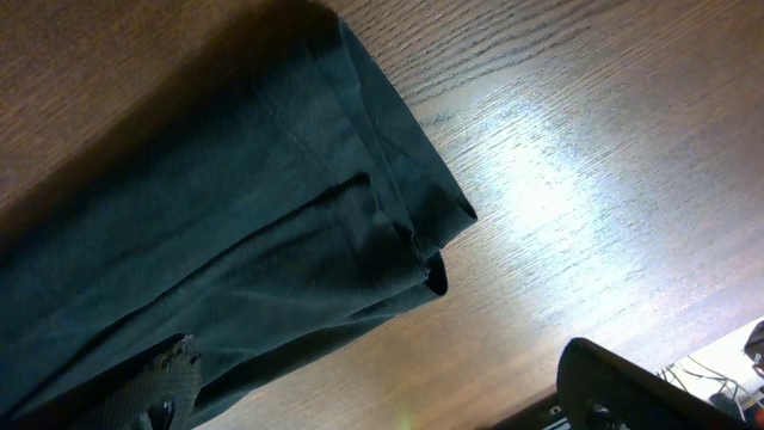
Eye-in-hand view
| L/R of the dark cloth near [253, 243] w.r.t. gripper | left |
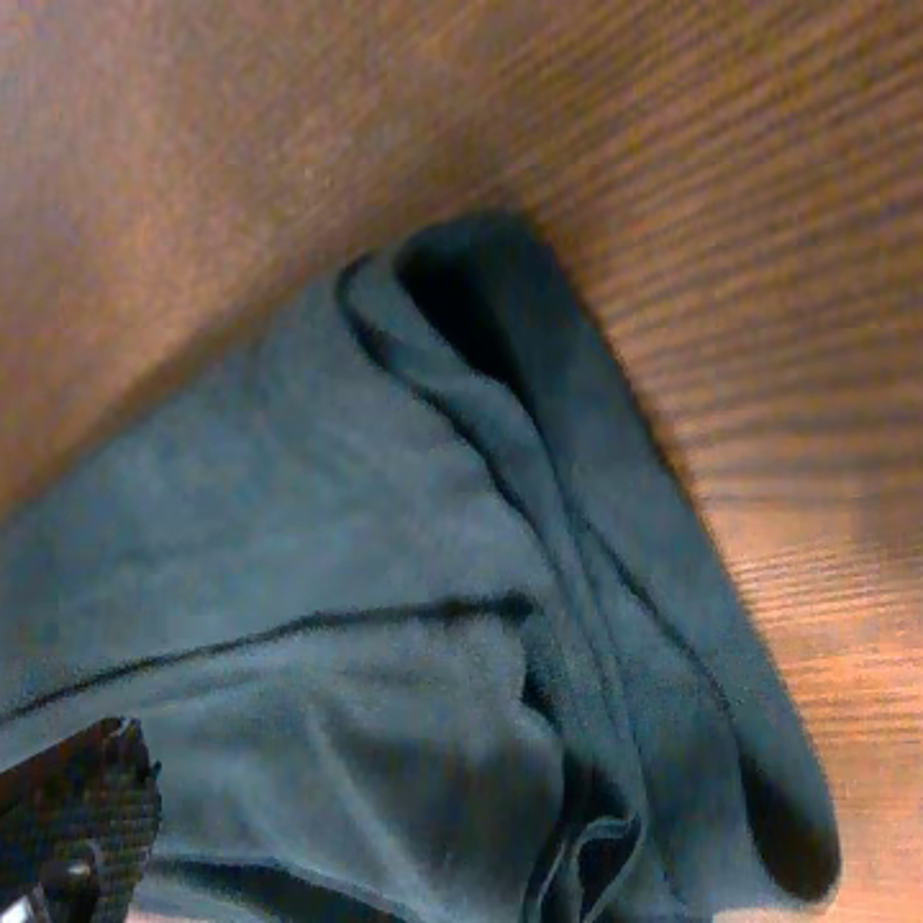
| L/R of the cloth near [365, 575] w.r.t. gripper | left |
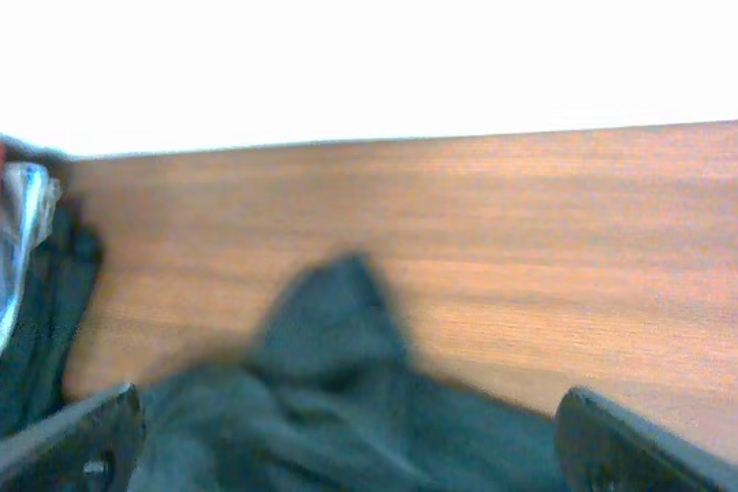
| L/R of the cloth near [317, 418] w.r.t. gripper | left |
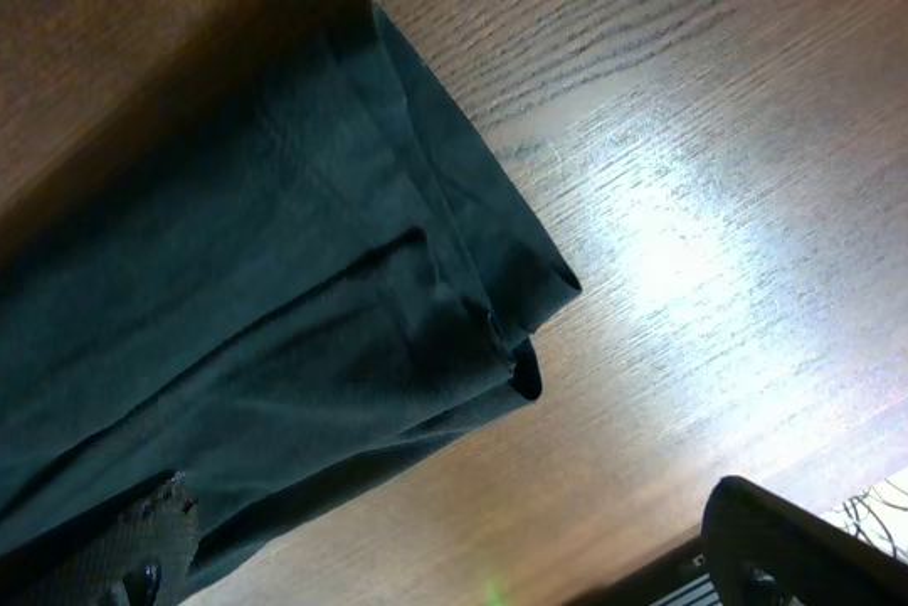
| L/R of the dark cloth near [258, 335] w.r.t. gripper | left |
